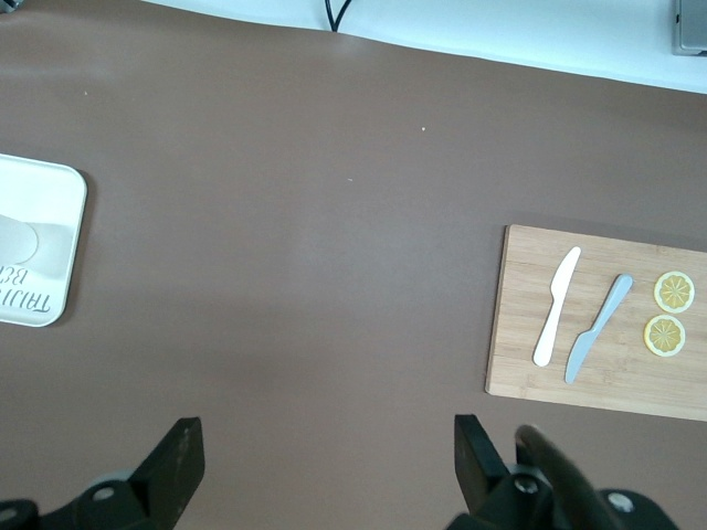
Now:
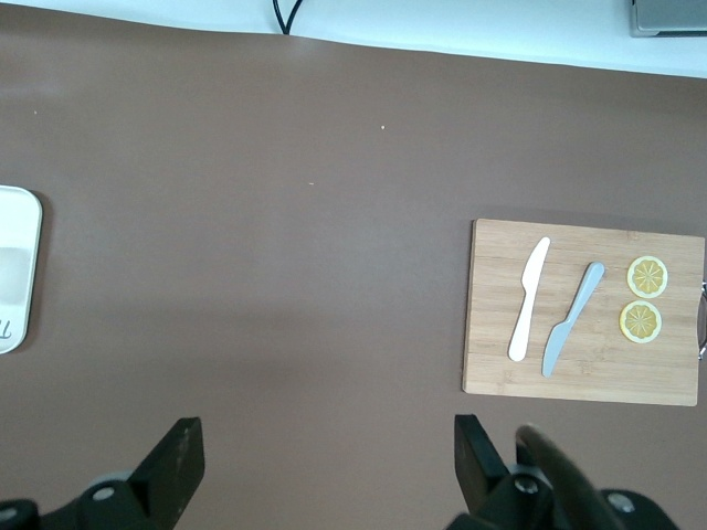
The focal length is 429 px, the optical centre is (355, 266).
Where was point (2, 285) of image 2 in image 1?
[44, 260]
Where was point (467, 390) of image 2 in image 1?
[490, 391]
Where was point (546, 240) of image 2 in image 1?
[577, 249]
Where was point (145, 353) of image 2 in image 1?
[177, 336]
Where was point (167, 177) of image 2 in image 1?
[209, 164]
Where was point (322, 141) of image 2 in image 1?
[363, 139]
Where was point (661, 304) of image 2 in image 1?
[686, 319]
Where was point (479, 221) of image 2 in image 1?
[513, 227]
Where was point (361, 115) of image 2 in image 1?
[403, 115]
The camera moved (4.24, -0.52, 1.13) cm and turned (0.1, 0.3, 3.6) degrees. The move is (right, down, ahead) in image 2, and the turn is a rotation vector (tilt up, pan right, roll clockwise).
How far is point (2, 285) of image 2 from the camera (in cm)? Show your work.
Same point in image 1: (44, 260)
Lens distortion: small
Corrected for the turn = (44, 260) rotated by (-0.1, -0.3, -3.6) degrees = (41, 280)
Parallax in x = 41 - 2 = 39 px
Pixels from centre = 41 - 355 = -314 px
Depth = (focal length · move right - pixels from centre · move ahead) / parallax = (429 · 4.24 - (-314) · 1.13) / 39 = (1818.96 - (-354.82)) / 39 = 2173.78 / 39 = 55.7 cm
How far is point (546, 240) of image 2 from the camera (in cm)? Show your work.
Same point in image 1: (577, 249)
Lens distortion: small
Corrected for the turn = (577, 249) rotated by (-0.1, -0.3, -3.6) degrees = (573, 236)
Parallax in x = 573 - 546 = 27 px
Pixels from centre = 573 - 355 = 218 px
Depth = (focal length · move right - pixels from centre · move ahead) / parallax = (429 · 4.24 - 218 · 1.13) / 27 = (1818.96 - 246.34) / 27 = 1572.62 / 27 = 58.2 cm
